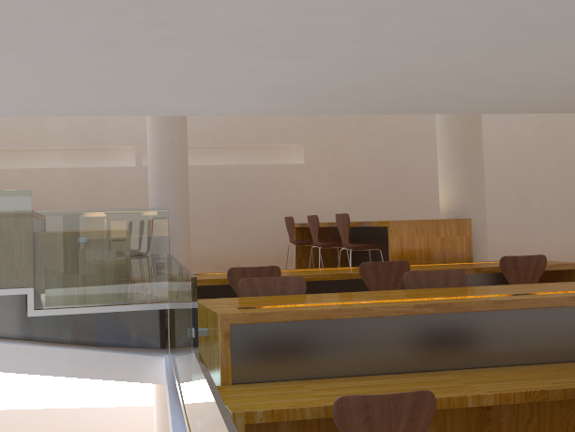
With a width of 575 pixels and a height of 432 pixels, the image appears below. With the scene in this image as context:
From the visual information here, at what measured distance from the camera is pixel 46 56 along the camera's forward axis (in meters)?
1.12

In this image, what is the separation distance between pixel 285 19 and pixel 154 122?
25.5 ft

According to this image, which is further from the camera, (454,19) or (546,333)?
(546,333)

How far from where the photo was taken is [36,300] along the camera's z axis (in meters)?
6.42

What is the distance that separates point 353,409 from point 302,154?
8.10 m

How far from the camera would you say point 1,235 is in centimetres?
634

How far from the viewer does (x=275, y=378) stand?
3.76m

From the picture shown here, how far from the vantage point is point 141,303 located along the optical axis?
673cm

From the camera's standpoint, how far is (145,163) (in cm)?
1058

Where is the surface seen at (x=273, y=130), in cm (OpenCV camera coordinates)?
(-18, -112, 1079)

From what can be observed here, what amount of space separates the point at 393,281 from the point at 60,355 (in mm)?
2631

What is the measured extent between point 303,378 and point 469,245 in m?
4.00

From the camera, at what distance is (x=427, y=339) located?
12.9ft

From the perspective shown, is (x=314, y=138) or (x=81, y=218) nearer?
(x=81, y=218)

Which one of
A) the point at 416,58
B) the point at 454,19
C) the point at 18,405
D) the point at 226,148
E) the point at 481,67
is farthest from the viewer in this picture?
the point at 226,148

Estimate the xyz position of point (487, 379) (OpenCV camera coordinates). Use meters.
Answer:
(0.86, 0.71, 3.71)

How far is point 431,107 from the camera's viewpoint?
182 cm

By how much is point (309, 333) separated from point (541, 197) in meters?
6.51

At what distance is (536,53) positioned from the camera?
4.10 feet

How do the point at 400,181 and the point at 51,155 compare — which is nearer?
the point at 51,155

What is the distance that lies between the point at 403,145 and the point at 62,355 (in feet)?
20.3

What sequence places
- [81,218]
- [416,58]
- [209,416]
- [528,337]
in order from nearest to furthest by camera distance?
[416,58] < [209,416] < [528,337] < [81,218]

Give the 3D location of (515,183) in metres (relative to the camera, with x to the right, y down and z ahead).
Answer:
(2.72, -0.39, 10.18)
